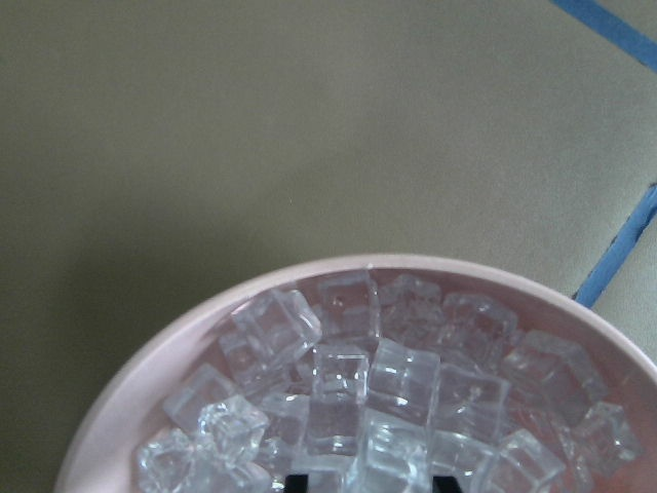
The camera sees point (389, 380) at a depth of 17.5 cm.
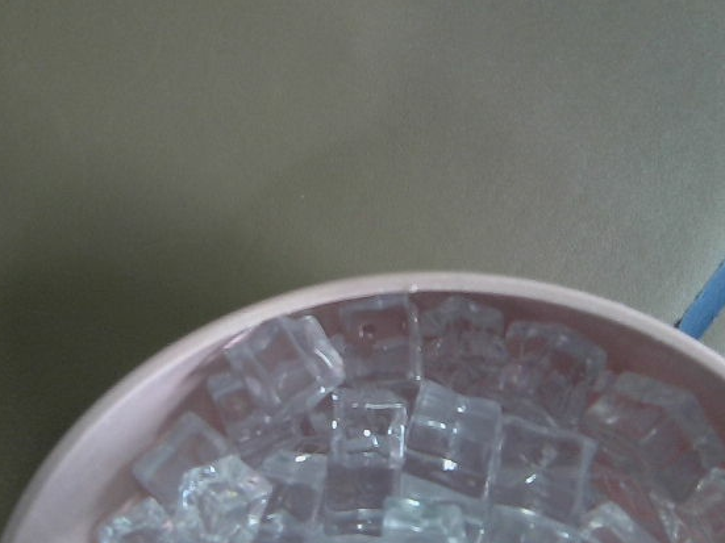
The camera sees the pink bowl located at (124, 405) at a depth of 12.6 cm.
